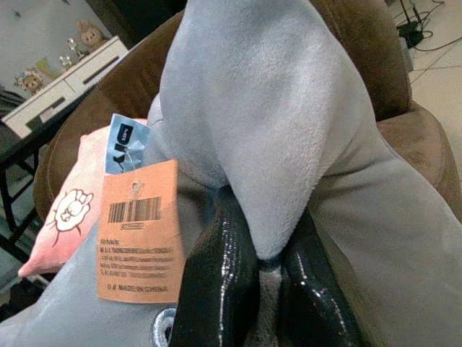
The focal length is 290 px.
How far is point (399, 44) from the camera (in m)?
0.466
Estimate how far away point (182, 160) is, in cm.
10.6
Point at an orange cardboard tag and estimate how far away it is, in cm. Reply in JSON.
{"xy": [138, 231], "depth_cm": 10.3}
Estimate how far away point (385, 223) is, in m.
0.107
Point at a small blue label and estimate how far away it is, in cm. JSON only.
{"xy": [123, 143], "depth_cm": 12.3}
